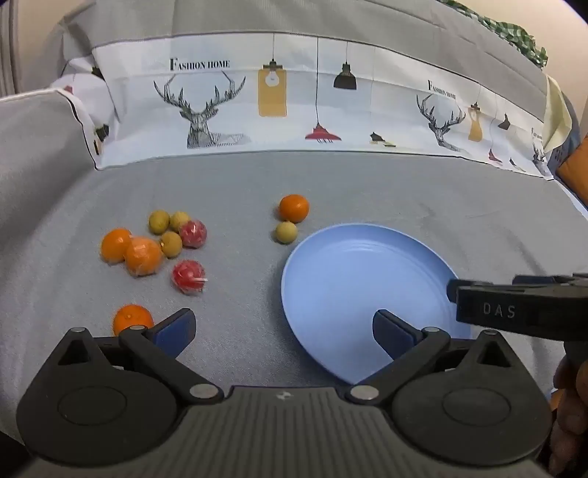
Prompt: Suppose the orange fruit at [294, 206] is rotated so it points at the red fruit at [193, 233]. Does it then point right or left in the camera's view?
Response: left

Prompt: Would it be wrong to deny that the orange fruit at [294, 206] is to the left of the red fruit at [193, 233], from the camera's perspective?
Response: no

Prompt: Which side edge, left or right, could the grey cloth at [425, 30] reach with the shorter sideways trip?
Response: right

